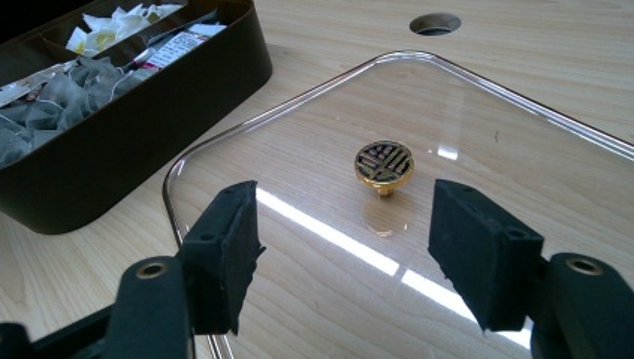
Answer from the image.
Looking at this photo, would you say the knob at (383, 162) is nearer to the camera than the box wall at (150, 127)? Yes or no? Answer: Yes
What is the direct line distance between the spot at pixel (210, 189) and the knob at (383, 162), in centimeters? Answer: 12.7 cm
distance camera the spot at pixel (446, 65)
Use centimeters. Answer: 27.8 cm
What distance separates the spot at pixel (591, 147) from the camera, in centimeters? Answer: 19.7 cm
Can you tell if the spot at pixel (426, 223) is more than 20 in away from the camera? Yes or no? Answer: No
